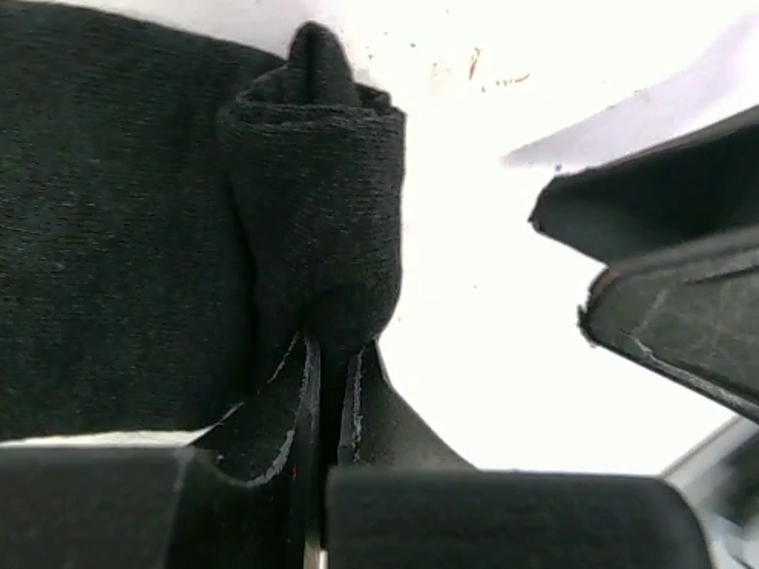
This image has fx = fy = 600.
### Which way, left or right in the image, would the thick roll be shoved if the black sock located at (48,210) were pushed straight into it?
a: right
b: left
a

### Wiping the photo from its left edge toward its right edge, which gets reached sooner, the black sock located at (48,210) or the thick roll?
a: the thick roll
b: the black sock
b

